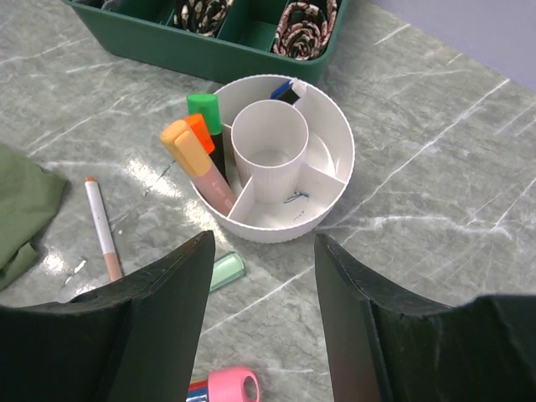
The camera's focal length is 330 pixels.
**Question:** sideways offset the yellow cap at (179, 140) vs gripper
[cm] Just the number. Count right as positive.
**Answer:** -6.4

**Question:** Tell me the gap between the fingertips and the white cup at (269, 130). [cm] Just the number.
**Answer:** 16.8

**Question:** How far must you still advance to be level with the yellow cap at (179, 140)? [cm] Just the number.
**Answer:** 10.5

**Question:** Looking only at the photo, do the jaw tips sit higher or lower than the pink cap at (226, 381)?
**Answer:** higher

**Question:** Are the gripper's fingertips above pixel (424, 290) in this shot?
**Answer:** yes

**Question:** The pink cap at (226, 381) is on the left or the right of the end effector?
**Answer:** left

